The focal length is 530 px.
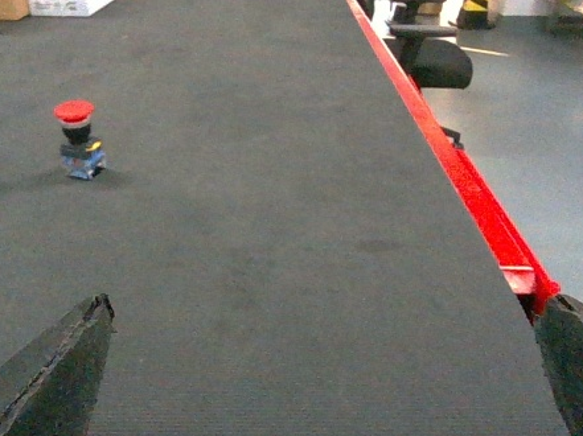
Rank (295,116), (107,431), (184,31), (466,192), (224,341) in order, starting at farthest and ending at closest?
(184,31), (295,116), (466,192), (224,341), (107,431)

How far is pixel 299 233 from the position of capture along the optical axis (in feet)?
1.649

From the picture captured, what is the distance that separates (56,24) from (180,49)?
13.50 inches

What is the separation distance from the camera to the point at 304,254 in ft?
1.558

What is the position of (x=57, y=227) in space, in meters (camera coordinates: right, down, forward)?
(-0.221, 0.009, 0.495)

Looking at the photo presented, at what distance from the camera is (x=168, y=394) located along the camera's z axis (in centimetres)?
35.3

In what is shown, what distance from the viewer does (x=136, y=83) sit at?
2.740 feet

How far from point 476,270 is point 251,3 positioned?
1.084m

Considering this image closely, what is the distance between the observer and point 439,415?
0.351 m

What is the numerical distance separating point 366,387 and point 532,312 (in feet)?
0.622

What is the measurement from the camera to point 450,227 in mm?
517

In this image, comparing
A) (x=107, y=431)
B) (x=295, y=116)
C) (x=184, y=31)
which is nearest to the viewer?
(x=107, y=431)

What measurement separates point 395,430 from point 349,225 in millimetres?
215

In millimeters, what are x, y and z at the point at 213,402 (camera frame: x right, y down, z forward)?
(-51, 120, 350)

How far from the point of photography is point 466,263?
471 millimetres

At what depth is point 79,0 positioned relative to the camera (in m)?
1.164

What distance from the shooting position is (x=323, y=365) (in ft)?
1.234

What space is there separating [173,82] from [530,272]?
0.607 metres

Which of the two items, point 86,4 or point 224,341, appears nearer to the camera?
point 224,341

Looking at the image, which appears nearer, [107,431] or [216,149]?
[107,431]

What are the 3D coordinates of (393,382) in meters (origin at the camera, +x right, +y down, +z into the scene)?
(0.068, 0.111, 0.368)

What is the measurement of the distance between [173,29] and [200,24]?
6.6 centimetres
